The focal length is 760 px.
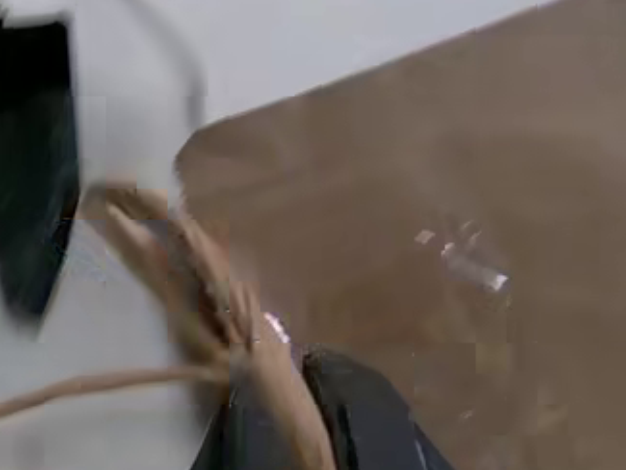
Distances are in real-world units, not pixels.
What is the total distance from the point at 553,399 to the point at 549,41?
0.10m

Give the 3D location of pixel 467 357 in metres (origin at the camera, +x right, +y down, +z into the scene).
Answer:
(0.026, 0.021, 0.134)

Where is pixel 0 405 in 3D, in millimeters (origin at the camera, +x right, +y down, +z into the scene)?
(-60, 33, 138)

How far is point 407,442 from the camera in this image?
0.07 m

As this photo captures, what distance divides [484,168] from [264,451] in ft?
0.33

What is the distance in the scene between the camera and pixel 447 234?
147mm

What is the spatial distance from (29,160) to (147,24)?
96mm

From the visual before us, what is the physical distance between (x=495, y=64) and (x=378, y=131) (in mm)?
37

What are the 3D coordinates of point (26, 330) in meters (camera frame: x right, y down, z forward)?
(-0.059, 0.020, 0.151)

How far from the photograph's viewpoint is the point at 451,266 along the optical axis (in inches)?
5.65

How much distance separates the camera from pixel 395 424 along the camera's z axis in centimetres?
7.6

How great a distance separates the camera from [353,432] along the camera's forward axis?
7.4cm

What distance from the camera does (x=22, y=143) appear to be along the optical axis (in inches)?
6.79

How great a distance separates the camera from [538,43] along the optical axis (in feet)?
0.62

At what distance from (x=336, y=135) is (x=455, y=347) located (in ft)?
0.17

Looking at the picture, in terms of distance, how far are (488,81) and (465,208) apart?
0.123 feet

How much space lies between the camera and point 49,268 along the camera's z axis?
0.527 feet

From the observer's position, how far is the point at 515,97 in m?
0.17
